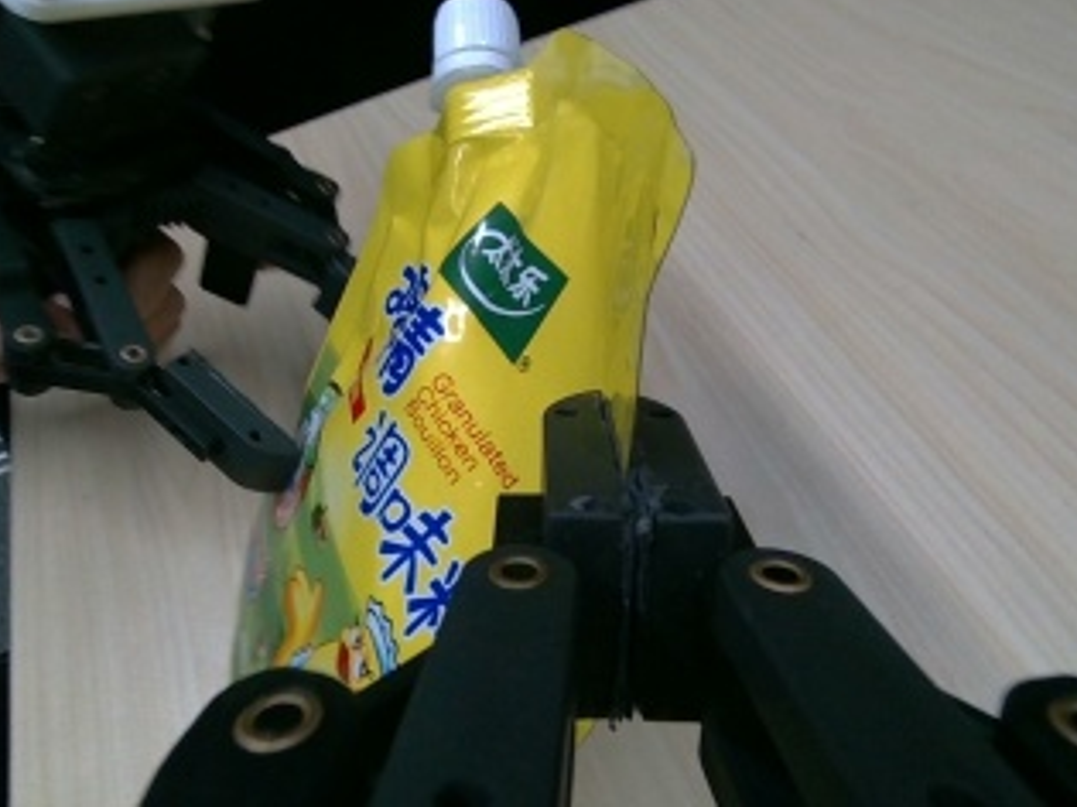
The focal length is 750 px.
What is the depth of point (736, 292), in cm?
31.0
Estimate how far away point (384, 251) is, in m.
0.148
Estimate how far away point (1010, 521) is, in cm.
23.8
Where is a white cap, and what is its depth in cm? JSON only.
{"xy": [476, 25], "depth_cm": 15.9}
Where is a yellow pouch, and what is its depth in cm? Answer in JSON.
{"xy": [487, 326], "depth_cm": 11.2}
